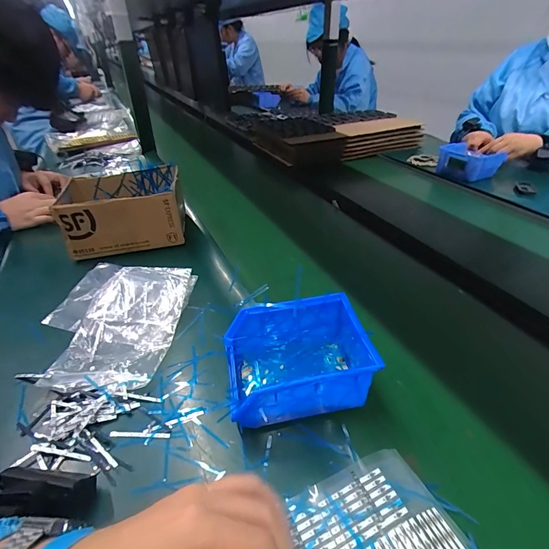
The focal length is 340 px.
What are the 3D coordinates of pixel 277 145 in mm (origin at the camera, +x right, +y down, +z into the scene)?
(9, -397, 1039)

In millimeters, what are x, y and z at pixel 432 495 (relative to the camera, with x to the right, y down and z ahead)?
(132, 185, 284)

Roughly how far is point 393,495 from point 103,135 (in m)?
1.349

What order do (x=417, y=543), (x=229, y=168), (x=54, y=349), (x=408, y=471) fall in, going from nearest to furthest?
(x=417, y=543), (x=408, y=471), (x=54, y=349), (x=229, y=168)

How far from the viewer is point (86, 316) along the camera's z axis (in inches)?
18.10

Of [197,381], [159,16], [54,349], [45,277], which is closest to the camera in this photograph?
[197,381]

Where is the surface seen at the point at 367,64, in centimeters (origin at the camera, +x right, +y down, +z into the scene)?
(49.8, -112.7, 181.7)

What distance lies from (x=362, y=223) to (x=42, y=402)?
61.8cm

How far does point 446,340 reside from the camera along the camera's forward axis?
535 mm

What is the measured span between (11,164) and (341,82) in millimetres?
1570

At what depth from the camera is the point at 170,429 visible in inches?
13.27

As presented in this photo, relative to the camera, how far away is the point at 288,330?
387mm

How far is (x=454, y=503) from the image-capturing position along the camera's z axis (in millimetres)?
282

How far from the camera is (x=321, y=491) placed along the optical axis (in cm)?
28.1

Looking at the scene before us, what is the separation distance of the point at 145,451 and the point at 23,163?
0.907 metres

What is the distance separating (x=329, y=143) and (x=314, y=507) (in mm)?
963

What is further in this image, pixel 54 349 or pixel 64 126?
pixel 64 126

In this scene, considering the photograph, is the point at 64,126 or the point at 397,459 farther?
the point at 64,126

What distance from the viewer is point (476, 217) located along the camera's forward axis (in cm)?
86.8

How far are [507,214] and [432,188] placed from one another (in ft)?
0.695

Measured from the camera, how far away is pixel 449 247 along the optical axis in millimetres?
673

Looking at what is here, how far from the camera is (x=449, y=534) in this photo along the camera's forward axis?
25.6 cm

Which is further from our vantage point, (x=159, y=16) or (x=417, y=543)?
(x=159, y=16)
